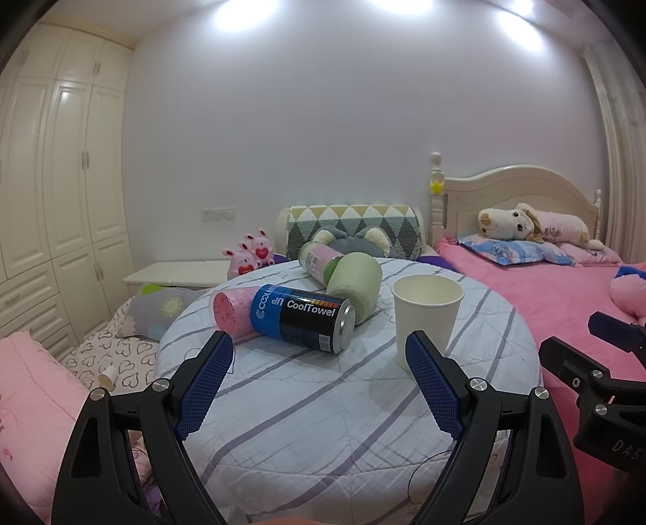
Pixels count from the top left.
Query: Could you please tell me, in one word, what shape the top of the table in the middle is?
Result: Round
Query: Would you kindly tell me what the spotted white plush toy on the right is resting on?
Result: The bed with pink bedding
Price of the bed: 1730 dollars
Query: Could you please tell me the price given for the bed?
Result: 1730 dollars
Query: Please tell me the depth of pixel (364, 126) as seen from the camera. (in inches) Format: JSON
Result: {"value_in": 46.2}
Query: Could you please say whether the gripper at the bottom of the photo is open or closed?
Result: The gripper is open.
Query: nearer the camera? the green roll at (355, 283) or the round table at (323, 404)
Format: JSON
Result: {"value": "round table"}
